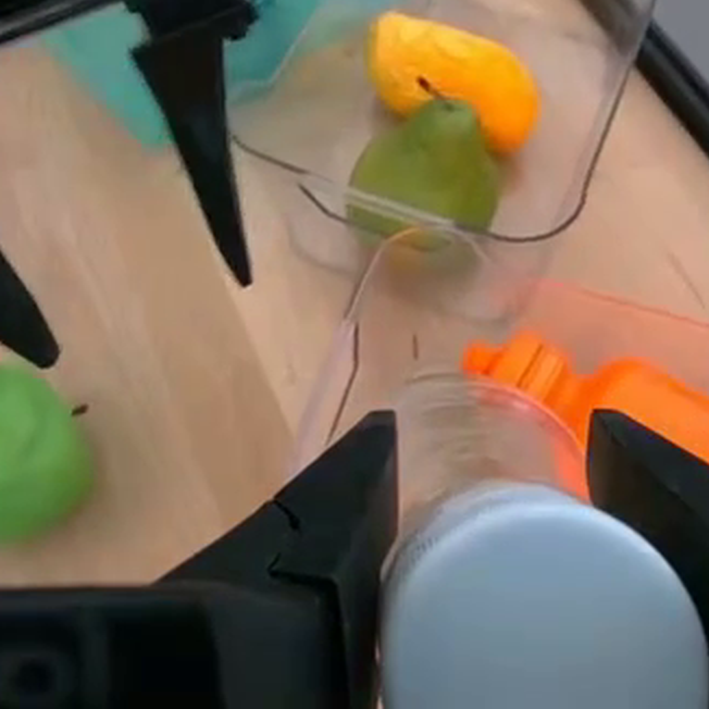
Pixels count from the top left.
Query: Measuring x from the photo's centre, increasing to the right, is the white cap located at x=542, y=618's horizontal error positive or negative?
A) positive
B) negative
Result: A
Query: To set a sponge in the opposite half of the image from the white cap located at x=542, y=618, should the robot put it in the left or right half?
A) left
B) right
Result: A
Query: If the true camera distance of the orange bottle located at x=629, y=386 were mistakenly recorded as the distance of the white cap located at x=542, y=618, would the recorded value for the white cap located at x=542, y=618 be too high or too low?
A) too high
B) too low
Result: A
